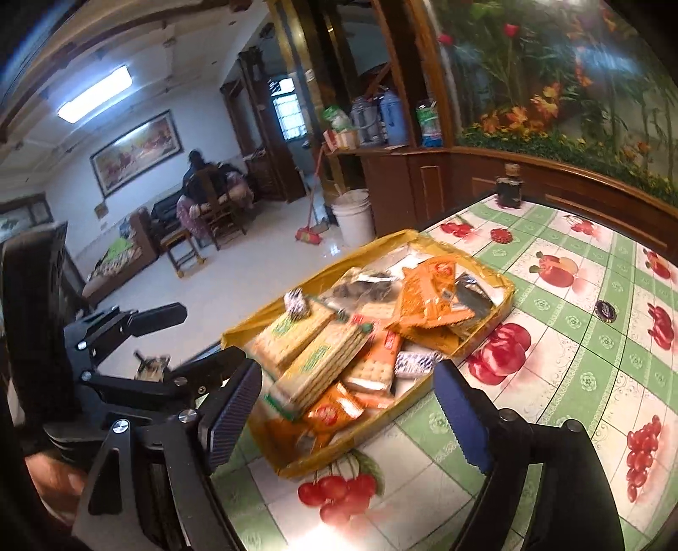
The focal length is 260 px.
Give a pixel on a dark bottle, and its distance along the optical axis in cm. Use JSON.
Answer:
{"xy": [511, 187], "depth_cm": 43.3}

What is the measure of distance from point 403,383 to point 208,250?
10.900 ft

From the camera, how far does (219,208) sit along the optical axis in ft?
8.897

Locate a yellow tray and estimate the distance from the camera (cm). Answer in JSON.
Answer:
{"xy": [506, 305], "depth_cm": 23.2}

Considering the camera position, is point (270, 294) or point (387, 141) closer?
point (387, 141)

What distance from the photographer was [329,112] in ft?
5.284

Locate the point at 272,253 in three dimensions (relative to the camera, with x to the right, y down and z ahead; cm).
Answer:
(-67.9, -35.9, 233.8)

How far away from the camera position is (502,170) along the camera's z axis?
983 mm

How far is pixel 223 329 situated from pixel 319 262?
2.821ft

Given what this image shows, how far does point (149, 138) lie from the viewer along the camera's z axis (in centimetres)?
308.0

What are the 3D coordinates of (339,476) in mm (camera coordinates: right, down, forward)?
(-5, 149, 173)

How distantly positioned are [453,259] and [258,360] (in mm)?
221

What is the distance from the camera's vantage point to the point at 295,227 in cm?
268.3

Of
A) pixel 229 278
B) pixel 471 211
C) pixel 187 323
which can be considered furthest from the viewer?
pixel 229 278

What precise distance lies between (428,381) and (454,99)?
1.448 m

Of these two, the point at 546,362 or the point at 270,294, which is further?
the point at 270,294

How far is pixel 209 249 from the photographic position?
2937mm

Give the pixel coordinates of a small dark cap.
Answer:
(605, 310)

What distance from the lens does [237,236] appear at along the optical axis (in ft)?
9.899

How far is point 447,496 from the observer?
0.139m
